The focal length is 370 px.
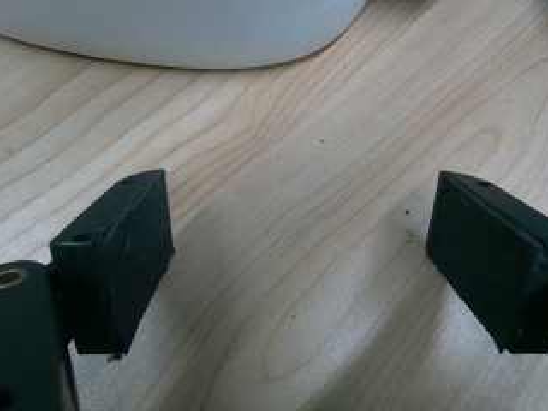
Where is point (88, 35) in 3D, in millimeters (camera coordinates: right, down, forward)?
(-62, -57, 123)

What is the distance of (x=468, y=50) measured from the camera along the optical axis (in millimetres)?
137

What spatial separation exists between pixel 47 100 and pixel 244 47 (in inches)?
2.74

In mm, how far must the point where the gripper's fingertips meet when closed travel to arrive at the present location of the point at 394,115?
46

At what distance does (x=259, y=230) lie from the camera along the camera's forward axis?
0.11m

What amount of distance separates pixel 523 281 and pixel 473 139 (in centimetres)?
7.1

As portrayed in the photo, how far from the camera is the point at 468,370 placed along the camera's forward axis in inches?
3.56

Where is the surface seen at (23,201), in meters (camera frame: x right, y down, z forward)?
(-0.075, -0.001, 0.110)

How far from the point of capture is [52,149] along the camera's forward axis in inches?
4.65

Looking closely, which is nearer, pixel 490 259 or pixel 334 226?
pixel 490 259

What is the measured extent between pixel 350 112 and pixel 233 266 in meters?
0.06

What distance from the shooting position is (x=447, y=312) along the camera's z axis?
9.6cm

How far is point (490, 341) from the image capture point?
3.67 inches

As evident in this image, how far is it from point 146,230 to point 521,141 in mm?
118

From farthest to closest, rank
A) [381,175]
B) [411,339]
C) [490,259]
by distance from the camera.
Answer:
[381,175] > [411,339] > [490,259]

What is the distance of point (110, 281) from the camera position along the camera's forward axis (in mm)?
65

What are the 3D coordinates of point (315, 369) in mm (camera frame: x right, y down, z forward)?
(10, 40, 91)

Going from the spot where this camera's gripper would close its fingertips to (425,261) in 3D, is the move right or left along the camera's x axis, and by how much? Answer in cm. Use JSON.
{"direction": "right", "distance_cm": 3.2}

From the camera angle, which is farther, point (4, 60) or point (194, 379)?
point (4, 60)

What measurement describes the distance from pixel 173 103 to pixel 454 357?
11.2 cm

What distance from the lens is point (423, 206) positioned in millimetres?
110

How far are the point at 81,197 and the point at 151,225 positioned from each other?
43 millimetres

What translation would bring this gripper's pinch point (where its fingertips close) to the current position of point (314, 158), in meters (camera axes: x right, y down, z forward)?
(0.002, -0.017, 0.005)

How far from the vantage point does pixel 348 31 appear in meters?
0.14

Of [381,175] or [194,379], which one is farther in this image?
[381,175]

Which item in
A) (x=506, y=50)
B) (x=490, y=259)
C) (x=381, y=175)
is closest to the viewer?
(x=490, y=259)

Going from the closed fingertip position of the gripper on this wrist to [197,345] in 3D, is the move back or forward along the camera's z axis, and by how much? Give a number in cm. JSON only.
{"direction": "back", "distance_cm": 1.8}
